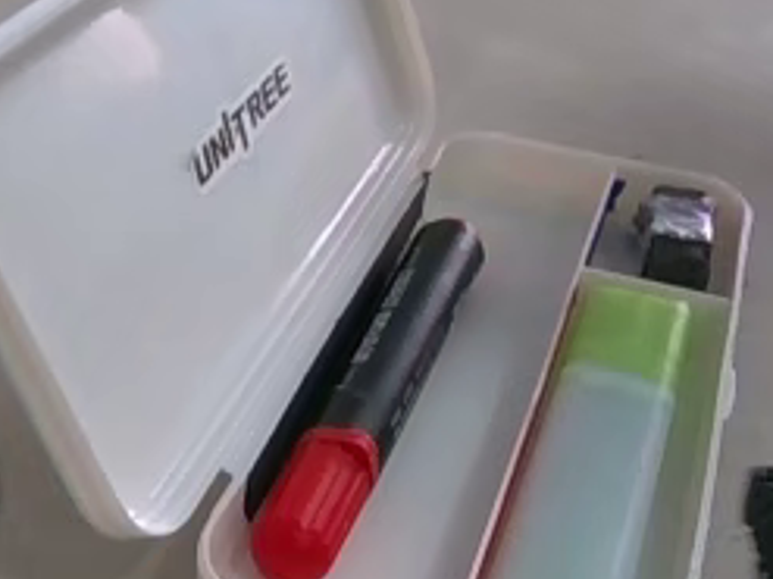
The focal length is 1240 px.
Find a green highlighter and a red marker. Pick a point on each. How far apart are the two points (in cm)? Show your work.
Green highlighter: pixel (564, 561), depth ≈ 23.7 cm
Red marker: pixel (330, 477), depth ≈ 24.2 cm
Gap across the image ≈ 4.8 cm
Depth gap = 24.2 − 23.7 = 0.5 cm
Distance = √(gap across the image² + depth gap²) = √(4.8² + 0.5²) = 4.8 cm
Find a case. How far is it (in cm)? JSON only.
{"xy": [170, 164], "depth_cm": 23.8}
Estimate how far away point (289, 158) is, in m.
0.28
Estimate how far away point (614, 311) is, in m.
0.30
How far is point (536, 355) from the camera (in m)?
0.30
